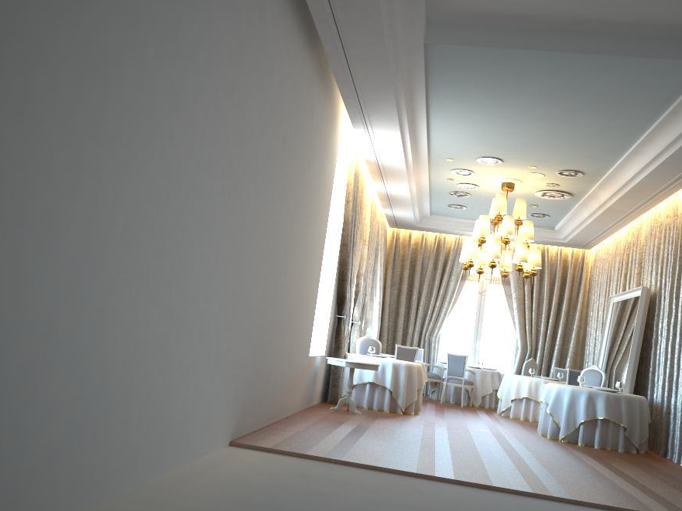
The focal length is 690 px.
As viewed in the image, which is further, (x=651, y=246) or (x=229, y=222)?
(x=651, y=246)

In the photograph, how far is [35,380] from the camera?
10.1 ft

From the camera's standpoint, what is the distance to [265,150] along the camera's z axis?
247 inches

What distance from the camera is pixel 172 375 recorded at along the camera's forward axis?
15.4 ft

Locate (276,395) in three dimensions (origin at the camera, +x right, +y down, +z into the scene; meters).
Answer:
(-0.75, 1.63, 7.97)

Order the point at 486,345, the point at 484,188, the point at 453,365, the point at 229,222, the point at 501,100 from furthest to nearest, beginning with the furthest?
1. the point at 486,345
2. the point at 453,365
3. the point at 484,188
4. the point at 501,100
5. the point at 229,222

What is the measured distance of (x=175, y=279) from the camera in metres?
4.53

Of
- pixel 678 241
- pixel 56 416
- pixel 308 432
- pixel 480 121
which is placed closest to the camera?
pixel 56 416

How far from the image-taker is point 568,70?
759 cm

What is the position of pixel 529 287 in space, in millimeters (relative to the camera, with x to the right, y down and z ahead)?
(4629, 800, 16971)

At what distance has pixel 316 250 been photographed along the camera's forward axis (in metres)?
9.31

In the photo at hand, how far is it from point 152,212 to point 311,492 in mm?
2288

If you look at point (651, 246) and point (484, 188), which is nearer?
point (651, 246)

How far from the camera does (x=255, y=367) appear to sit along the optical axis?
6.88 m

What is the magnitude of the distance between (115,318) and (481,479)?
382 centimetres

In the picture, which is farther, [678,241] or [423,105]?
[678,241]

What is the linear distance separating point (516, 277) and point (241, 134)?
12.7 metres

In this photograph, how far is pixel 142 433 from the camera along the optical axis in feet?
14.1

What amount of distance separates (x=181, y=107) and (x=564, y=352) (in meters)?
14.5

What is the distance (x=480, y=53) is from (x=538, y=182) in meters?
5.34

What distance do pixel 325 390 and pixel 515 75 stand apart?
617 cm

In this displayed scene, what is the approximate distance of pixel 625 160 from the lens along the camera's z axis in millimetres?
10280

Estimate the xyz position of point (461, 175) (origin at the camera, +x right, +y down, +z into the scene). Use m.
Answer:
(2.20, -1.45, 12.54)
